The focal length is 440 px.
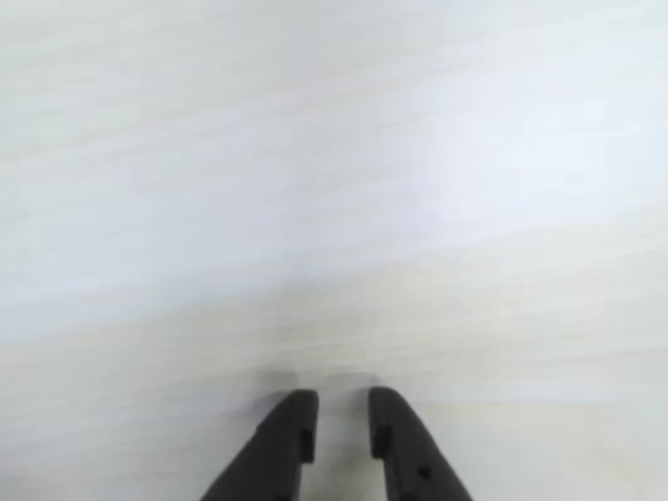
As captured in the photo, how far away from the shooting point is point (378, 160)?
0.415ft

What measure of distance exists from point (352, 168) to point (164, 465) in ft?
0.340

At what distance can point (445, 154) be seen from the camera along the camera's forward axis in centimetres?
12.7

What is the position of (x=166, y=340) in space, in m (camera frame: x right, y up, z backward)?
(-0.050, -0.027, -0.125)

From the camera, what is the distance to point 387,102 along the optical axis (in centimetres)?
12.7

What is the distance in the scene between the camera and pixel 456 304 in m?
0.126

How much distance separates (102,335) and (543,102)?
0.141 metres

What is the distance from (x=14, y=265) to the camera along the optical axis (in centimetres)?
12.5

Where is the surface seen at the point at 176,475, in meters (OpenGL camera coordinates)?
(-0.047, -0.067, -0.124)

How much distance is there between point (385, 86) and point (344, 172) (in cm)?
2.6

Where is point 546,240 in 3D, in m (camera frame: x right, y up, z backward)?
(0.057, 0.003, -0.127)

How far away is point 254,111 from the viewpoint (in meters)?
0.127

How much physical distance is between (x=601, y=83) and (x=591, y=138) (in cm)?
1.5

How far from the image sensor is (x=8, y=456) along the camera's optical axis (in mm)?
123

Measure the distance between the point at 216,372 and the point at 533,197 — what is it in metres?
0.102

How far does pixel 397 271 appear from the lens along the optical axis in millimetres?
126

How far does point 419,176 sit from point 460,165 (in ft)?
0.036

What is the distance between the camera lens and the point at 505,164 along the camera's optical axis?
0.127 metres
